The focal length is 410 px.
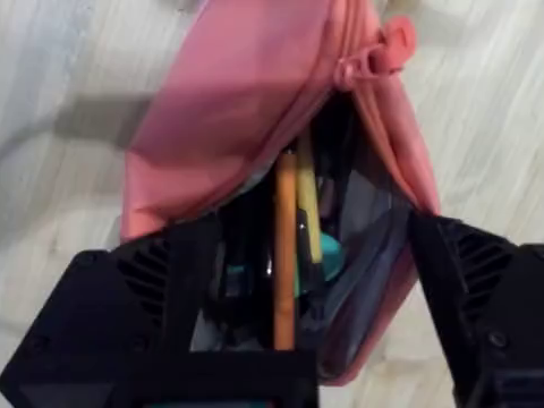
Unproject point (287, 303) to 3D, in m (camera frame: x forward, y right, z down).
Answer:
(0.197, 0.008, 0.047)

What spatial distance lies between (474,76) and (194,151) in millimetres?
178

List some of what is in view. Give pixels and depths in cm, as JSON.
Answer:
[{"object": "orange pen", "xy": [282, 249], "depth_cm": 19.6}, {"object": "bag", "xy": [237, 102], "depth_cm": 19.7}]

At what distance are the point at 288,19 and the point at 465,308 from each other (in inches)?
5.47

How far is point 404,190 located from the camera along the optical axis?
0.183 m

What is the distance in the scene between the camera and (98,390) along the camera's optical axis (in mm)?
102

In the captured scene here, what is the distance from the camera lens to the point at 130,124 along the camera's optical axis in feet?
0.745

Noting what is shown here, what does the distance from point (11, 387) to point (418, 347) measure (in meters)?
0.258

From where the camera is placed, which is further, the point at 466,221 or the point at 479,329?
the point at 466,221

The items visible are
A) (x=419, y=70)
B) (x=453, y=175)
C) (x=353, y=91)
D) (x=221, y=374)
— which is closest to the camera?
(x=221, y=374)

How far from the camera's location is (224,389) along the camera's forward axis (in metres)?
0.094

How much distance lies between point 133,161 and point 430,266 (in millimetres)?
151

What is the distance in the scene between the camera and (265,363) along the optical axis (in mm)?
98

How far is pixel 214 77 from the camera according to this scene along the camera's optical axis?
0.200 meters

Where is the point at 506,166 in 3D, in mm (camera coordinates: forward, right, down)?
(267, 159, -26)

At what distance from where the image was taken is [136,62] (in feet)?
0.720

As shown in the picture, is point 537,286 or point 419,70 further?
point 419,70

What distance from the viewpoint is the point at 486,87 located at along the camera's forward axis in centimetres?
25.1
